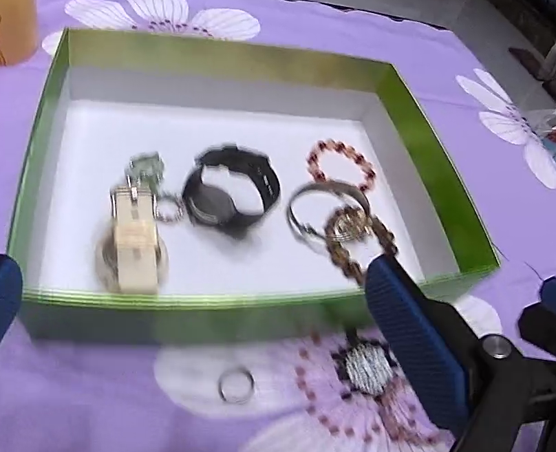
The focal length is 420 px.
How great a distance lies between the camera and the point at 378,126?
375 millimetres

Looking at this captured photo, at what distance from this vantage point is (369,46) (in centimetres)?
50.8

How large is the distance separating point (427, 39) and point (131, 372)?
0.61 meters

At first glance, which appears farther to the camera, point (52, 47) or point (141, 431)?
point (52, 47)

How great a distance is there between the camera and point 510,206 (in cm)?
41.3

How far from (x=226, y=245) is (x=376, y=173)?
159 mm

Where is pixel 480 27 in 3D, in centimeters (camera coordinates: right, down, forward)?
(122.1, -103.7, 203.6)

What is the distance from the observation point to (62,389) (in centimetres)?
19.8

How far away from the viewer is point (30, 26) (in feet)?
0.98

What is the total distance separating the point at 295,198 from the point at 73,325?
7.52 inches

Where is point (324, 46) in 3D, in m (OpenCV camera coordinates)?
(0.062, -0.211, 0.474)

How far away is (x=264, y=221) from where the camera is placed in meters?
0.30

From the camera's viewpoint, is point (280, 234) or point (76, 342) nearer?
point (76, 342)

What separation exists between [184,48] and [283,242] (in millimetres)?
160

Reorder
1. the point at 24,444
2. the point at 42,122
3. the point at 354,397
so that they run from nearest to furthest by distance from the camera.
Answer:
1. the point at 24,444
2. the point at 42,122
3. the point at 354,397

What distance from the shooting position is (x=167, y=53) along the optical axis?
0.29 metres

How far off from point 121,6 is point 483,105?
0.48 metres

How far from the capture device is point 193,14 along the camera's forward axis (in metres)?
0.43

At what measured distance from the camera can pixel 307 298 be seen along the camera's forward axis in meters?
0.20

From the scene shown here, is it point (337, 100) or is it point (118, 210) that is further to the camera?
point (337, 100)

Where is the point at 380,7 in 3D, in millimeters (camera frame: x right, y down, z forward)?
(506, -953, 1709)

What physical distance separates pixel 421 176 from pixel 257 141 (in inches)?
5.45

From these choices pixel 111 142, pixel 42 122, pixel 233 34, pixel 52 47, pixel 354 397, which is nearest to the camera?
pixel 42 122
